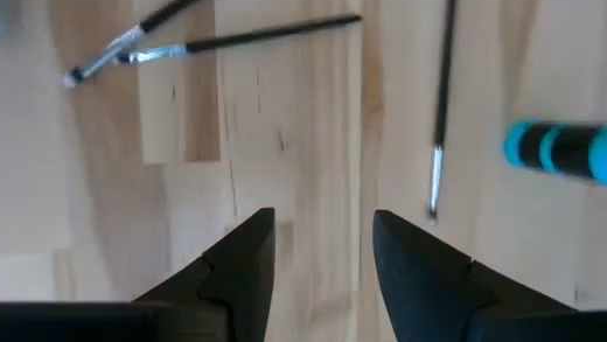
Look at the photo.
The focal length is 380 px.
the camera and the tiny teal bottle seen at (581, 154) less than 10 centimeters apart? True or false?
False.

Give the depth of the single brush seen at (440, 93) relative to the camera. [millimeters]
I'd say 248 millimeters.

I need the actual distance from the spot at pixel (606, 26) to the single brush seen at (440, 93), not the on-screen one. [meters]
Roughly 0.134 meters.

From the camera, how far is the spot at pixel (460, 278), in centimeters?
I'd say 6.7 centimeters.

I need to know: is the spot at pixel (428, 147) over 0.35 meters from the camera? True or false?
False.

